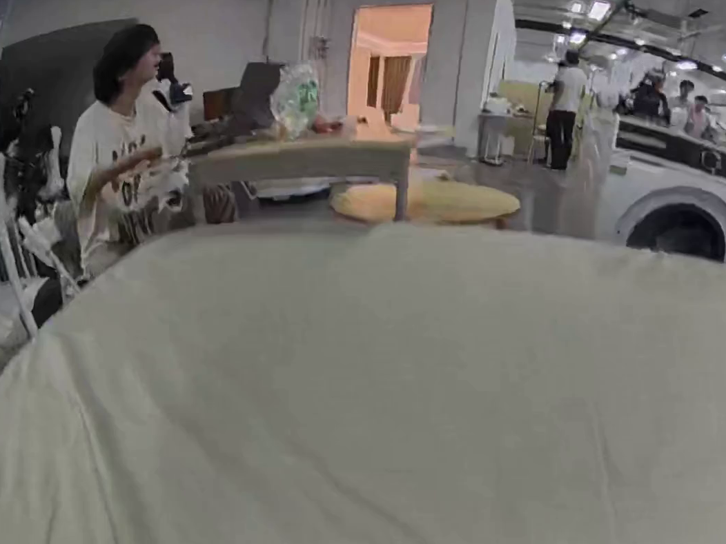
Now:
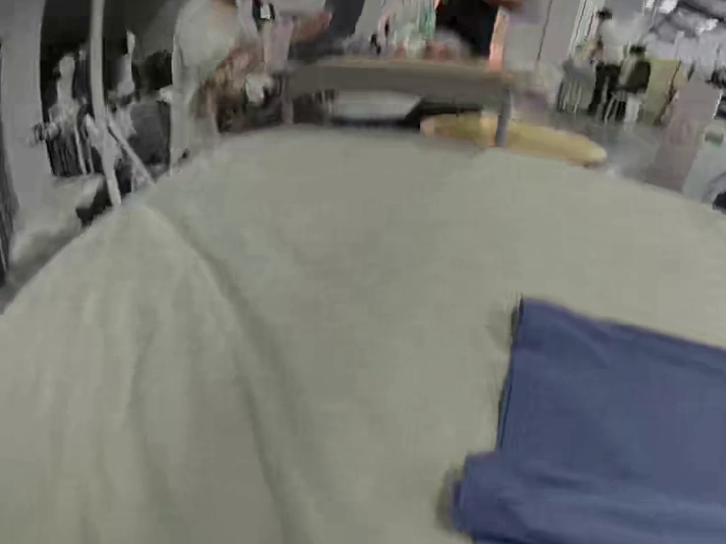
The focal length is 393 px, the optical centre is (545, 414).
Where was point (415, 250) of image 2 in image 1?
[274, 376]
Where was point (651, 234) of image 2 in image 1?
[540, 298]
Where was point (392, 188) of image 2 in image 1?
[268, 298]
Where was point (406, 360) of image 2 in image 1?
[252, 518]
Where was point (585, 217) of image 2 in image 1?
[465, 294]
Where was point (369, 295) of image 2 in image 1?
[225, 441]
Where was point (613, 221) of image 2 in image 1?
[498, 291]
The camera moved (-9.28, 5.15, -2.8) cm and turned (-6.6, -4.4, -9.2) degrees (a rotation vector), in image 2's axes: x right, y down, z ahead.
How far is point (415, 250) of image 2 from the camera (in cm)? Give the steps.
Match in image 1: (274, 376)
Lens distortion: too large to triangulate
Depth by eye ≈ 35.6 cm
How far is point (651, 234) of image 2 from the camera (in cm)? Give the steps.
Match in image 1: (540, 298)
Lens distortion: too large to triangulate
Depth by eye ≈ 52.6 cm
